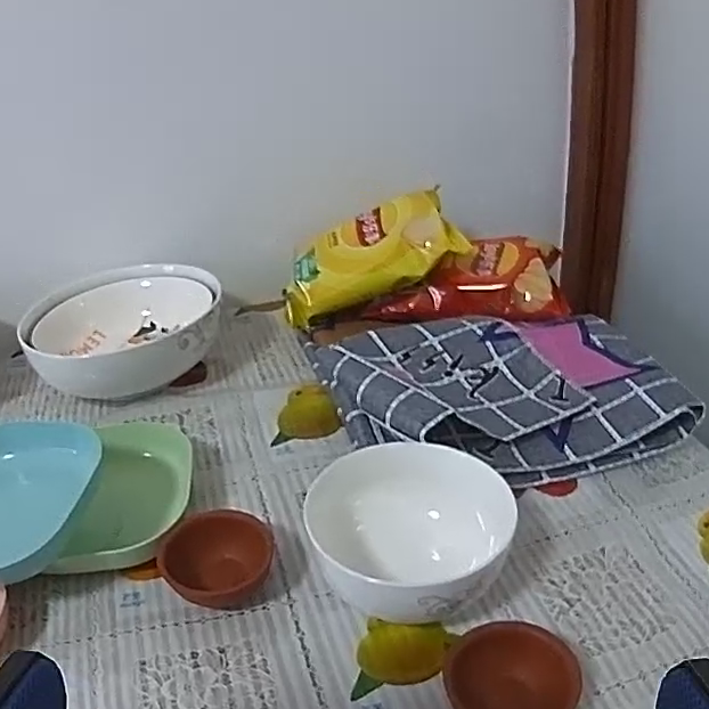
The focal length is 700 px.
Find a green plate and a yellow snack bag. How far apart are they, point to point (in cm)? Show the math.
Green plate: at (147, 462), depth ~ 51.9 cm
Yellow snack bag: at (381, 251), depth ~ 63.0 cm
Offset across the image ~ 26.6 cm
Depth offset = 63.0 - 51.9 = 11.1 cm
Total distance = sqrt(offset across the image**2 + depth offset**2) = sqrt(26.6**2 + 11.1**2) = 28.8 cm
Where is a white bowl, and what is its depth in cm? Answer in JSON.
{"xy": [406, 529], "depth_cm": 44.7}
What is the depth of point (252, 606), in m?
0.417
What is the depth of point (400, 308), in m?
0.660
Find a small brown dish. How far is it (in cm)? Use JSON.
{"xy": [514, 678], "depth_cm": 35.2}
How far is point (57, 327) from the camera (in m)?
0.630
